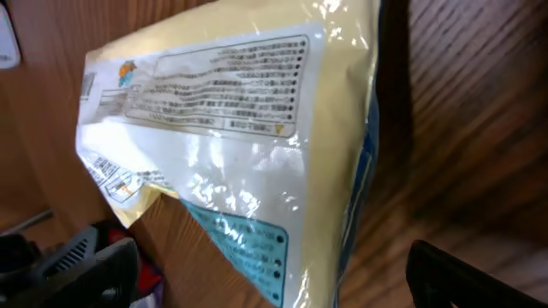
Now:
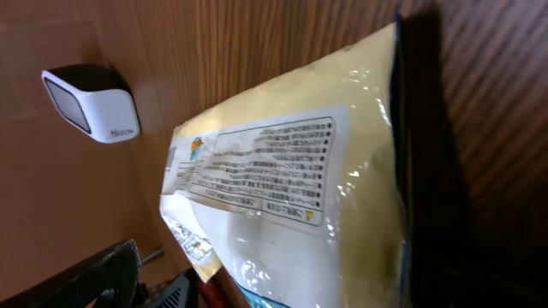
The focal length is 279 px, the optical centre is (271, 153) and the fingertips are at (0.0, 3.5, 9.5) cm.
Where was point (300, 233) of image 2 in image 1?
[268, 146]
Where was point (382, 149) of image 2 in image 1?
[357, 63]
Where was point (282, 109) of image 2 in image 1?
[248, 27]
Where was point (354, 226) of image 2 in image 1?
[326, 133]
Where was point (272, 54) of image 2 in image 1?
out of view
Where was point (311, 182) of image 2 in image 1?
[282, 97]
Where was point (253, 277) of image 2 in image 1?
[213, 195]
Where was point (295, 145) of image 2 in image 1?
[264, 63]
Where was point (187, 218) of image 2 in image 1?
[121, 148]
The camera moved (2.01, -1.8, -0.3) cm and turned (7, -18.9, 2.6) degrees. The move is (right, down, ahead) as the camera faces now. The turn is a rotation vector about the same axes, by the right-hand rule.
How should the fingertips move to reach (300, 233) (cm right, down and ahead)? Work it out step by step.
In image 1: (268, 146)
Lens distortion: small
Corrected for the turn = (268, 146) rotated by (-7, 18.9, -2.6) degrees = (364, 179)
Shift in x = 364 - 300 = 64 px
Pixels from centre = 364 - 271 = 93 px
Depth = (focal length * move right - pixels from centre * move ahead) / shift = (279 * 2.01 - 93 * (-0.3)) / 64 = (560.79 - (-27.9)) / 64 = 588.69 / 64 = 9.2 cm
Right of the camera = (x - centre x) * depth / focal length = (300 - 271) * 9.2 / 279 = 1.0 cm
Down from the camera = (y - centre y) * depth / focal length = (233 - 153) * 9.2 / 279 = 2.6 cm
Offset = (right, down, depth) - fingertips = (1.0, 2.6, 9.2) - (0.0, 3.5, 9.5) = (1.0, -0.9, -0.3) cm
Would closing now pinch that exact spot? yes
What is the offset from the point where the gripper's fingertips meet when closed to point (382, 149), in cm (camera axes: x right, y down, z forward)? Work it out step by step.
In image 1: (357, 63)
Lens distortion: small
Corrected for the turn = (357, 63) rotated by (-7, 18.9, -2.6) degrees = (464, 81)
Shift in x = 464 - 382 = 82 px
Pixels from centre = 464 - 271 = 193 px
Depth = (focal length * move right - pixels from centre * move ahead) / shift = (279 * 2.01 - 193 * (-0.3)) / 82 = (560.79 - (-57.9)) / 82 = 618.69 / 82 = 7.5 cm
Right of the camera = (x - centre x) * depth / focal length = (382 - 271) * 7.5 / 279 = 3.0 cm
Down from the camera = (y - centre y) * depth / focal length = (149 - 153) * 7.5 / 279 = -0.1 cm
Offset = (right, down, depth) - fingertips = (3.0, -0.1, 7.5) - (0.0, 3.5, 9.5) = (3.0, -3.6, -2.0) cm
Would closing now pinch that exact spot? no
